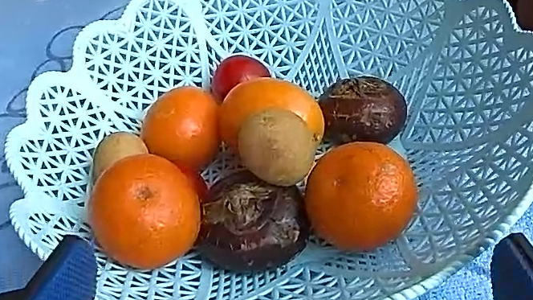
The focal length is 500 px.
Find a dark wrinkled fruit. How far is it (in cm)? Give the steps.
Location: (256, 226)
Edges: (239, 271), (267, 183)
Span in pixels = √((267 − 239)² + (271 − 183)²) = 92 px
True span ≈ 3.3 cm
Depth = focal length × true span / span in pixels = 500 × 3.3 / 92 = 17.9 cm
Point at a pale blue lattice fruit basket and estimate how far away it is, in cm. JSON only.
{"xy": [479, 135], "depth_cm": 18.9}
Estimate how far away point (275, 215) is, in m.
0.171
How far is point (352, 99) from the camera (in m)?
0.210
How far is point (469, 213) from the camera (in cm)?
15.7
